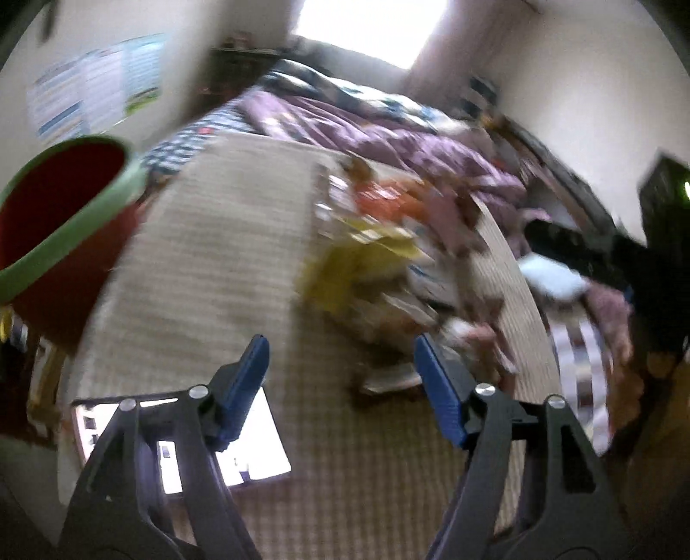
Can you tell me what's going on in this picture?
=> A two-fingered gripper with blue tips reaches over a cloth-covered table holding a pile of packaged items and a lit device, with a messy bed and a bright window behind.
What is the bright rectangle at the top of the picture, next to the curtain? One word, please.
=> Window
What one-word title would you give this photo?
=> Clutter
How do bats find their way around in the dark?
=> Many bats make high-pitched calls and listen for the echoes.
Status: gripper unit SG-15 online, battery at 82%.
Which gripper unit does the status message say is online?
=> Unit SG-15
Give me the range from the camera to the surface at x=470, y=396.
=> 6.5 cm
